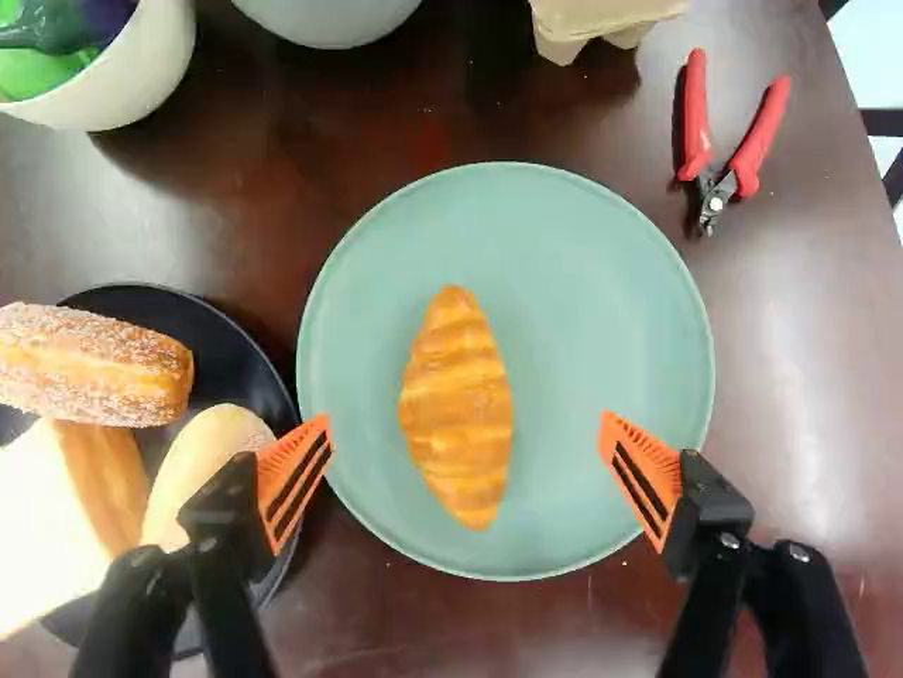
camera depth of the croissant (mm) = 180
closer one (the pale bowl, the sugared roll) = sugared roll
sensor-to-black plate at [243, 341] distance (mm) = 225
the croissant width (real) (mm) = 65
